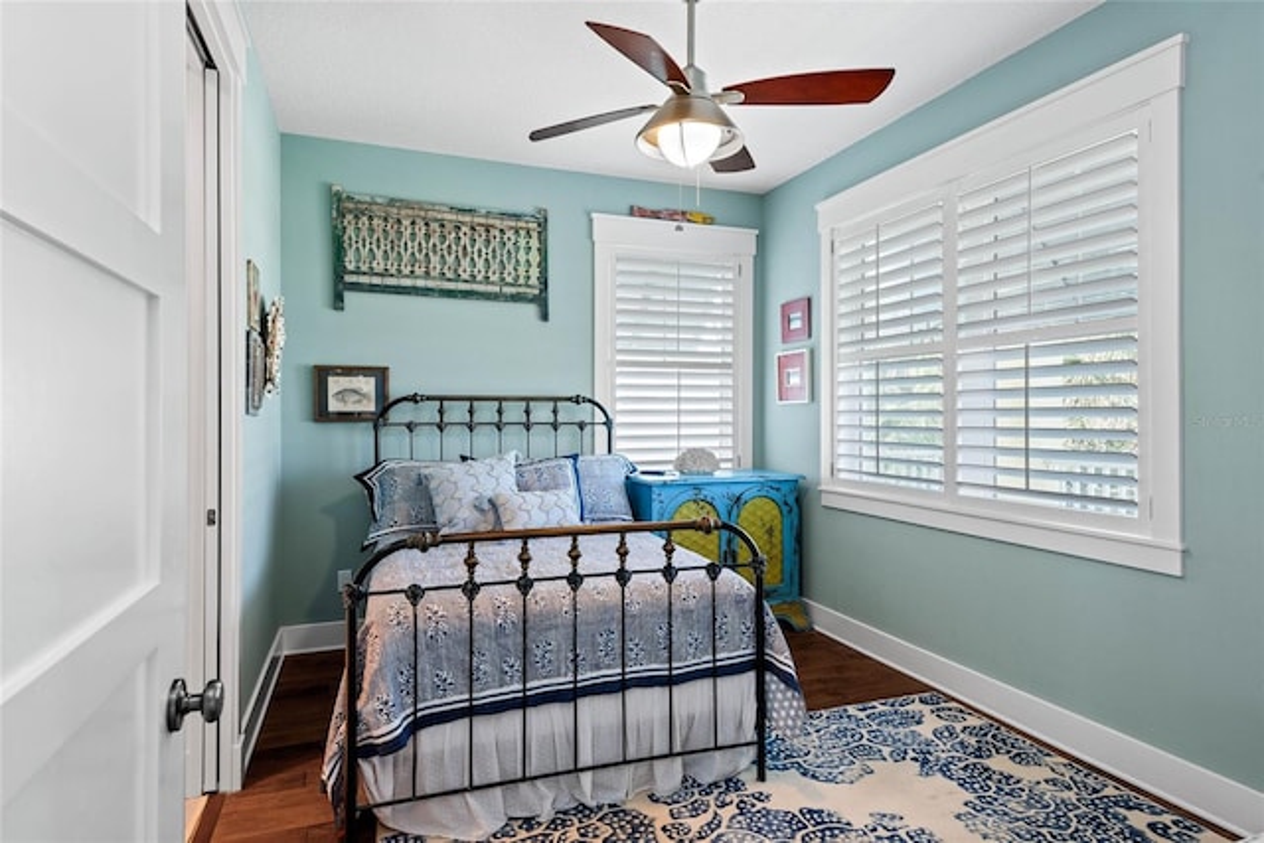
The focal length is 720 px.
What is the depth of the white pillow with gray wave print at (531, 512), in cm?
329.3
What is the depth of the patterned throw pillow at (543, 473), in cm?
374.2
